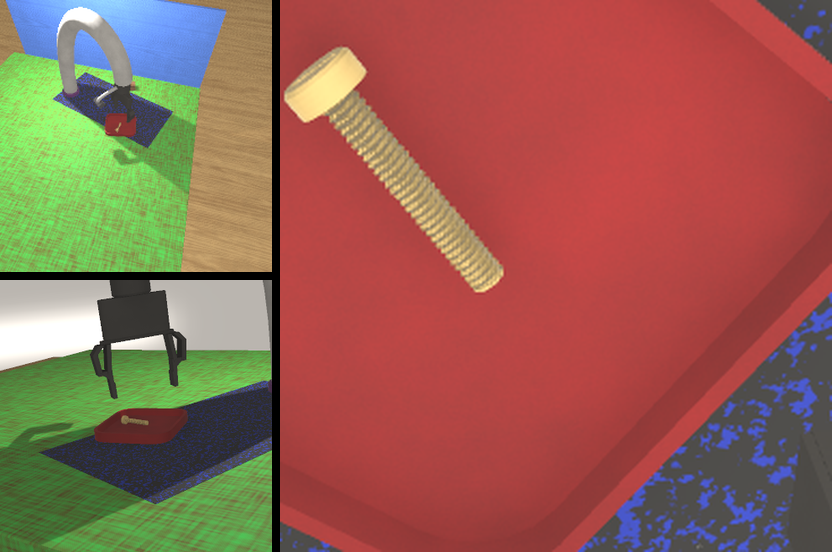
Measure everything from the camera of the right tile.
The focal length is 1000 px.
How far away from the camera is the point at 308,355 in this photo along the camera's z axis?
223 millimetres

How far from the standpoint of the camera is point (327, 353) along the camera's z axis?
0.731ft

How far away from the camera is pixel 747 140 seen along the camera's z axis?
0.675 ft

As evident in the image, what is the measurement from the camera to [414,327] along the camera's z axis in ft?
0.72

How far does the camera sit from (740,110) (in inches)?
7.98

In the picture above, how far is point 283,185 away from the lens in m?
0.20

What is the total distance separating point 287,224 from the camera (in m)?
0.21

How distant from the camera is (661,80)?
0.651 feet
